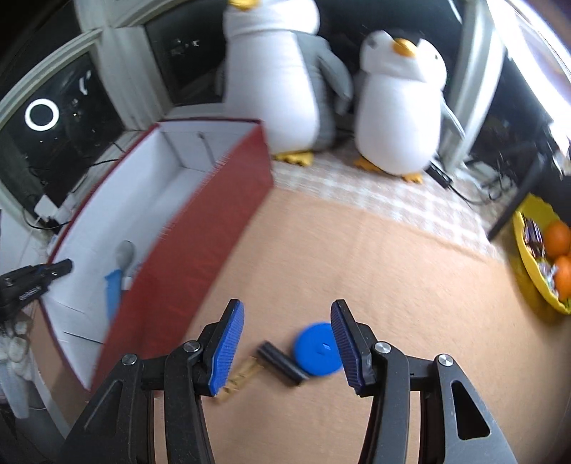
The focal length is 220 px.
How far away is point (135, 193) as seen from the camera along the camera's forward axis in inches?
10.68

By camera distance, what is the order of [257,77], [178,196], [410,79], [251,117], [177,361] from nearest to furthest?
[177,361] → [410,79] → [257,77] → [251,117] → [178,196]

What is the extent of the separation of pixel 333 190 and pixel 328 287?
0.135 meters

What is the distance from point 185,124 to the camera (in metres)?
0.242

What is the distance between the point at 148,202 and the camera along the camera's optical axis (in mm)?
303

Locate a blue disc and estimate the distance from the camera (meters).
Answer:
(318, 348), 0.180 meters

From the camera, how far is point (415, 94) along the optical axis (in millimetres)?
175

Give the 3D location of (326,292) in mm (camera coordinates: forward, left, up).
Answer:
(218, -40, -45)

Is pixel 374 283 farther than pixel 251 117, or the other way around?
pixel 251 117

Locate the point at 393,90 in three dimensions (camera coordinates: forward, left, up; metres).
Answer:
(0.185, -0.124, 0.183)

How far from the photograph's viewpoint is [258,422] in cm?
16.0

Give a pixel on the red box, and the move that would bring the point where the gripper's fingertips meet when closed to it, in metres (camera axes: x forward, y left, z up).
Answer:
(200, 228), offset (0.052, 0.076, 0.053)

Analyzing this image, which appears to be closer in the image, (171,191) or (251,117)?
(251,117)

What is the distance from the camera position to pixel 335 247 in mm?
242

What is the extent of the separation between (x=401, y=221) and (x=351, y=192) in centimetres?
7.7

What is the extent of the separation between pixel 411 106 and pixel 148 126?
62.9cm

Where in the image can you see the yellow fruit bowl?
(528, 264)

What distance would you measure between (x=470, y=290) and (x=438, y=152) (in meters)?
0.243

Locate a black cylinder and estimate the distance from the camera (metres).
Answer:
[282, 362], 0.176 metres

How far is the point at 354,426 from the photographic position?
0.149 metres

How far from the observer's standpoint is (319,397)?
0.169m
